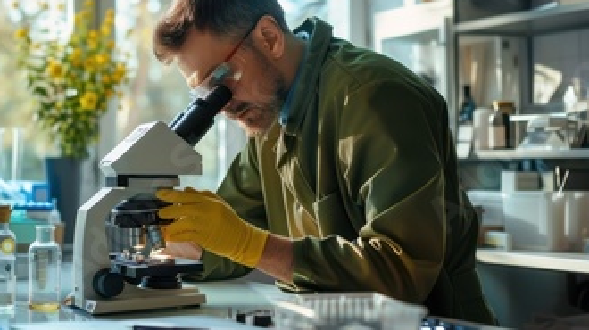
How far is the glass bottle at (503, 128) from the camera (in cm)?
342.6
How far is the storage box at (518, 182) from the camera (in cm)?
331.2
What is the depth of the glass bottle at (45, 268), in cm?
177.9
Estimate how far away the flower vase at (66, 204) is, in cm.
344.5
